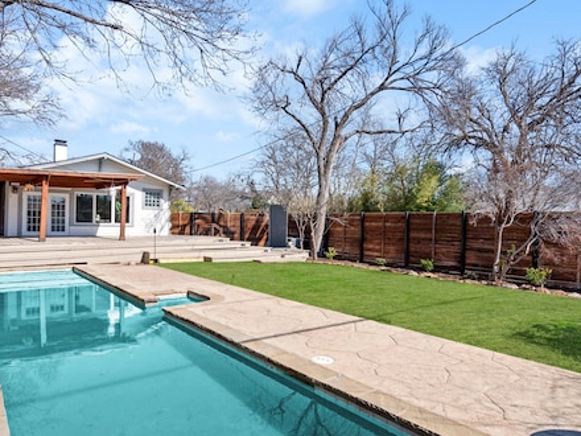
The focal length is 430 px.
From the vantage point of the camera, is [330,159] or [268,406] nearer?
[268,406]

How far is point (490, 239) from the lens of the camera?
37.5ft

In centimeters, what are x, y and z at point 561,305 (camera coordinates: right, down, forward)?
(488, 158, 749)

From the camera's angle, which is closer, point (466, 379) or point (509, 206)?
point (466, 379)

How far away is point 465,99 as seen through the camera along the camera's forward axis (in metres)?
18.3

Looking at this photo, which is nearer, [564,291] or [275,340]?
[275,340]

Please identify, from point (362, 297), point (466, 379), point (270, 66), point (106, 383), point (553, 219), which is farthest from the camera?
point (270, 66)

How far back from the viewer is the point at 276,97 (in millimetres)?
18322

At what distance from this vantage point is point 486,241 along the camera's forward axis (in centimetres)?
1154

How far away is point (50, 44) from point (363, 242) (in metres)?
12.7

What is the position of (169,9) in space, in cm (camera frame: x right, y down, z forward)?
(-120, -207, 442)

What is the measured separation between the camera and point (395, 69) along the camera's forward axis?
1764cm

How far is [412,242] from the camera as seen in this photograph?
45.3ft

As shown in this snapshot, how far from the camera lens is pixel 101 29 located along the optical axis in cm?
474

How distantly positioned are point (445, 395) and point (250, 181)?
962 inches

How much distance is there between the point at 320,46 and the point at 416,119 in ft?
17.3

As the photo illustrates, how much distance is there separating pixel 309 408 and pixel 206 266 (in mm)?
10029

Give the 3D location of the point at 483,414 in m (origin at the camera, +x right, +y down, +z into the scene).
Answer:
(1.49, 1.51, 3.24)

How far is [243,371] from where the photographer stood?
4.79m

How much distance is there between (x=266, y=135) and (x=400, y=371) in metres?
20.0

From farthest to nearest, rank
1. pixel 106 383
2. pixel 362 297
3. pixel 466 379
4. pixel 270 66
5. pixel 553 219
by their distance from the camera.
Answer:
pixel 270 66
pixel 553 219
pixel 362 297
pixel 106 383
pixel 466 379

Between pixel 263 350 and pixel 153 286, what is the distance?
5.38 m

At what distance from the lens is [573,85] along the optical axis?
1835 centimetres
